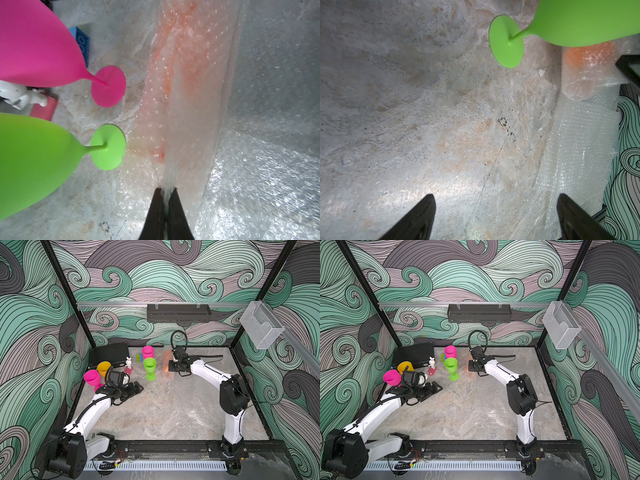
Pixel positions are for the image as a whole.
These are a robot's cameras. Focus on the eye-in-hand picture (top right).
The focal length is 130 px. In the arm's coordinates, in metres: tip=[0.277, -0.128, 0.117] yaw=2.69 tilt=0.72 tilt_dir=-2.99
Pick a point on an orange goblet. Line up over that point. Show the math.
Orange goblet: at (584, 58)
Going straight down, the gripper lands at: (449, 156)
Error right in the image ≈ 0.220 m
Error up in the image ≈ 0.143 m
Image right, in the arm's axes = (cos(yaw), sin(yaw)) = (cos(2.69), sin(2.69)) = (-0.900, 0.436)
Image up, in the arm's axes = (-sin(yaw), cos(yaw)) = (-0.436, -0.900)
Move = error right * image right + error up * image up = 0.220 * (-0.900, 0.436) + 0.143 * (-0.436, -0.900) = (-0.260, -0.033) m
Goal = tip + move = (0.277, -0.128) + (-0.260, -0.033) = (0.017, -0.161) m
Distance to move = sqrt((-0.260)^2 + (-0.033)^2) = 0.262 m
Lined up before moving (within 0.02 m)? 0.262 >= 0.02, so no
